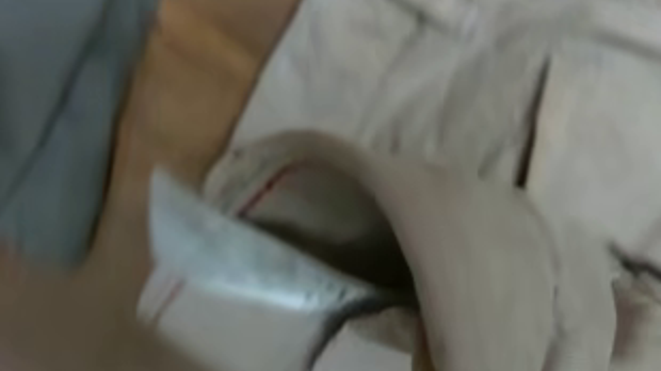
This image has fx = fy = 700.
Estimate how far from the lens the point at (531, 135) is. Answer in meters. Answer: 0.240 m
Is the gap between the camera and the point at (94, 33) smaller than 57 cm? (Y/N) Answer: Y
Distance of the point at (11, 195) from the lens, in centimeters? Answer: 23.7 cm
